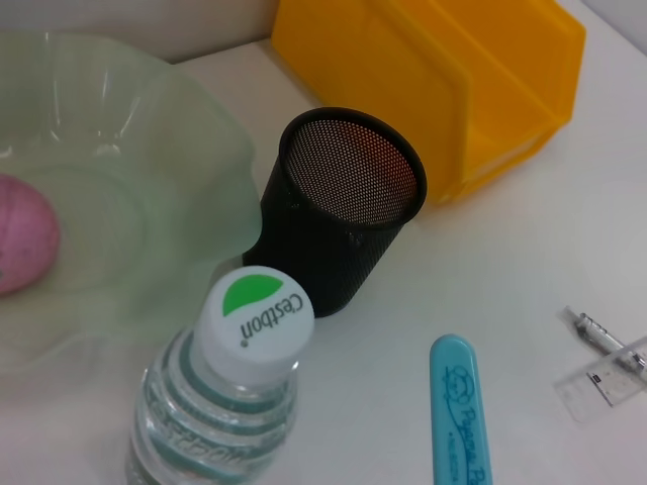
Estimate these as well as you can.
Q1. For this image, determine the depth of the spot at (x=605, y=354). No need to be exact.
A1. Estimated at 44 cm.

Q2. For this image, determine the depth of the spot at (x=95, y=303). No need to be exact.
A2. Estimated at 35 cm.

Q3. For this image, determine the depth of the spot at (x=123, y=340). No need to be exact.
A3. Estimated at 34 cm.

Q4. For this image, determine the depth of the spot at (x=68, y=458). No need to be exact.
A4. Estimated at 30 cm.

